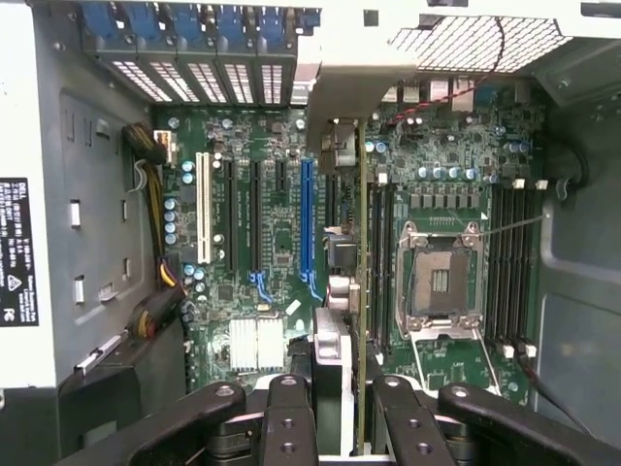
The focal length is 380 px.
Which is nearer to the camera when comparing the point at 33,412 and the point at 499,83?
the point at 33,412

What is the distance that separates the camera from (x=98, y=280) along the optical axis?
211mm

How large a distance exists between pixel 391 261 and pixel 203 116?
193 mm

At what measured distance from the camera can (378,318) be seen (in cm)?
32.6

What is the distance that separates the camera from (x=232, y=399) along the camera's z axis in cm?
9.6

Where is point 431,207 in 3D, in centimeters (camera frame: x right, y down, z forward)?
(10.2, -2.6, 32.0)

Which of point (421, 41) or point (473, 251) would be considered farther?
point (473, 251)

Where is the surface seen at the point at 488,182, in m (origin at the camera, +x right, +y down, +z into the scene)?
(0.151, -0.047, 0.321)

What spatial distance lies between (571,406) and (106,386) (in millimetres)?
335

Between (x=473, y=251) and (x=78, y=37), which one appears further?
(x=473, y=251)

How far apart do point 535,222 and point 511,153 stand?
0.064 m

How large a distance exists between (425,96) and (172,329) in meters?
0.258

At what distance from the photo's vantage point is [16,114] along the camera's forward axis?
157mm

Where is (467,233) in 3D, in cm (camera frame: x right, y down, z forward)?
(13.4, -0.4, 32.4)

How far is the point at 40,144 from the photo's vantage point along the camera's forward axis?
16.0cm

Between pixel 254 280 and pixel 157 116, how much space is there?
15.0cm

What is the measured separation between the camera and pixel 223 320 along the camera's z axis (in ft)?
1.038

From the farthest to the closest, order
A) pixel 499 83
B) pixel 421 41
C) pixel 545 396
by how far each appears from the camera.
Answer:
pixel 545 396 → pixel 499 83 → pixel 421 41

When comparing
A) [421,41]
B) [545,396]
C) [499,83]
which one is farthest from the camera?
[545,396]

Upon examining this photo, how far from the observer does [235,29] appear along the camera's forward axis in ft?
0.611

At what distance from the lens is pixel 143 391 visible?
0.212 meters

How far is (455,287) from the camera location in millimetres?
329

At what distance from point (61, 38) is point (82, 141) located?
47 millimetres
